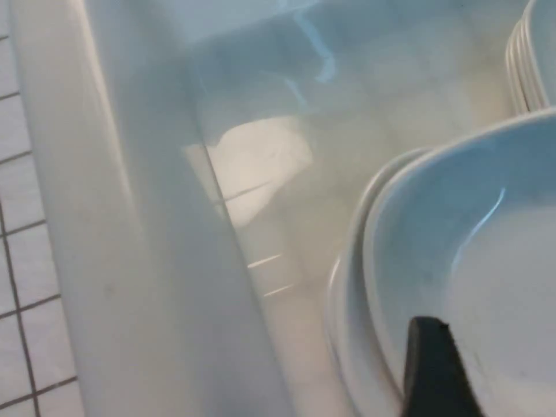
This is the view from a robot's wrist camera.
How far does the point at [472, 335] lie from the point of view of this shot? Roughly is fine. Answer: It's 20 centimetres away.
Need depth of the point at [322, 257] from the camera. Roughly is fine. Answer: 30 centimetres.
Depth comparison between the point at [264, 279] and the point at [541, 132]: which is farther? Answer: The point at [264, 279] is deeper.
